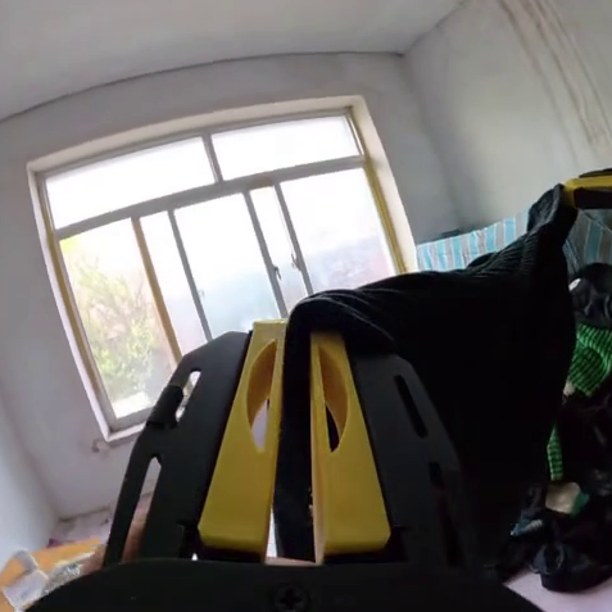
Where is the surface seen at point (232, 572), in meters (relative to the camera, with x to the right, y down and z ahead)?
(-0.011, 0.043, 0.047)

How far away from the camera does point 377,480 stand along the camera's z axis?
7.1 cm

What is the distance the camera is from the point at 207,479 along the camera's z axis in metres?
0.07

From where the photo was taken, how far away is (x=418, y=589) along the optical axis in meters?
0.05

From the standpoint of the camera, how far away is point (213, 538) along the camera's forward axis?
5.9cm

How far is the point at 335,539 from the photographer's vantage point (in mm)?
60

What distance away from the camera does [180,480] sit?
0.221 ft

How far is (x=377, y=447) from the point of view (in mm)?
78

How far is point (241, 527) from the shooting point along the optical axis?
6.1 cm

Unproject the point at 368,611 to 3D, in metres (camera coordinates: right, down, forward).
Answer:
(0.011, 0.047, 0.043)

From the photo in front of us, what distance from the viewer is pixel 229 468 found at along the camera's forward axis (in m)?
0.07

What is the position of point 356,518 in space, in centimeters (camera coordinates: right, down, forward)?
(1.1, 4.2, 6.3)
